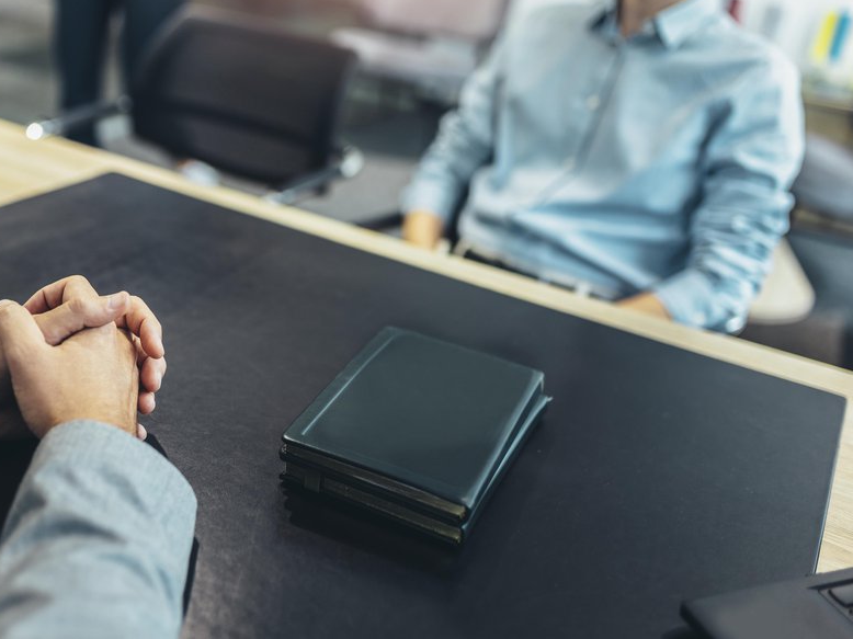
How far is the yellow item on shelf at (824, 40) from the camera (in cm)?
369.1
